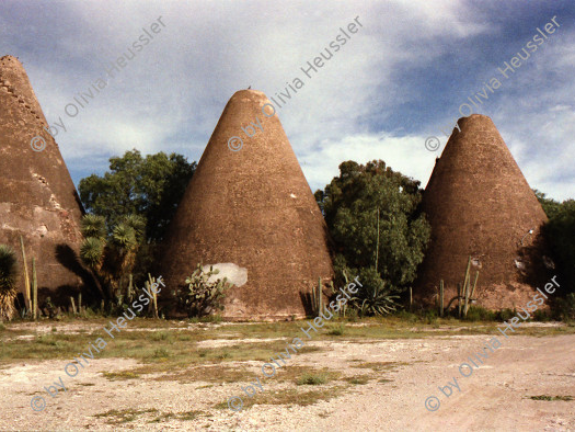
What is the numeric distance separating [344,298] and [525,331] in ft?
23.1

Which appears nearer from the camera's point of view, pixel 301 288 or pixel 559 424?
pixel 559 424

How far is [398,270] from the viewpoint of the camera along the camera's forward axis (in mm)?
21493

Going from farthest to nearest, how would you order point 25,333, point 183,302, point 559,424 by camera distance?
1. point 183,302
2. point 25,333
3. point 559,424

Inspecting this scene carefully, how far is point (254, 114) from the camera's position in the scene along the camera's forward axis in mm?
24378

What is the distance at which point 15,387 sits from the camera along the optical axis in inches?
308

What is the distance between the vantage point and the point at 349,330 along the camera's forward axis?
15841 mm

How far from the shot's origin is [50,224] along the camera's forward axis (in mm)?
21584

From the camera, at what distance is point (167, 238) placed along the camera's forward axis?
23.2 m

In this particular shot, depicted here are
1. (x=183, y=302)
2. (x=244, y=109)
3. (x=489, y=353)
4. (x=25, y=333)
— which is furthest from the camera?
(x=244, y=109)

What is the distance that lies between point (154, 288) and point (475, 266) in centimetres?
1353

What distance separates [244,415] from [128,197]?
23.1m

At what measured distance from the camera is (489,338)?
536 inches

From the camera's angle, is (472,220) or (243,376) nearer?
(243,376)

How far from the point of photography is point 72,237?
22149mm

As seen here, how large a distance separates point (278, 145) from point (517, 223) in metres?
11.4

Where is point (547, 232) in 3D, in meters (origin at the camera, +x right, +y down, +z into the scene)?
(11.65, 0.76, 22.24)

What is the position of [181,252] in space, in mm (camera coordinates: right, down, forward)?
(-4512, 1559, 21354)

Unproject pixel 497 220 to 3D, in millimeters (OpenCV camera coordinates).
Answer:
(9392, 220, 22172)

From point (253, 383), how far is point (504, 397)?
3.66 meters

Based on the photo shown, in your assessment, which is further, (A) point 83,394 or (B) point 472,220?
(B) point 472,220

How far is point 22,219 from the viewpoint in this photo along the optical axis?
822 inches

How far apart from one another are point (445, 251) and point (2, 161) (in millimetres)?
19617
